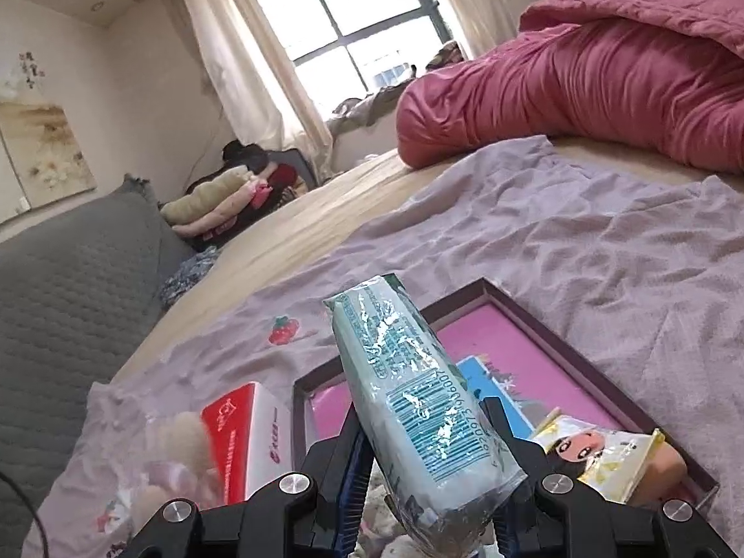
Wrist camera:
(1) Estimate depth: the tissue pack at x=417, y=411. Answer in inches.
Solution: 3.4 in
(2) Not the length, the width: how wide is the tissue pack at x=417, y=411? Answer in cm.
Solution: 2.6 cm
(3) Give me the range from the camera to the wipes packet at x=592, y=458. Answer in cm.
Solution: 17.8 cm
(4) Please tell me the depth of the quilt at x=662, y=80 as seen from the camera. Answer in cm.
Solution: 43.3 cm
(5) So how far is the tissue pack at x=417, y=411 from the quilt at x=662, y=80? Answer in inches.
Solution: 23.2 in
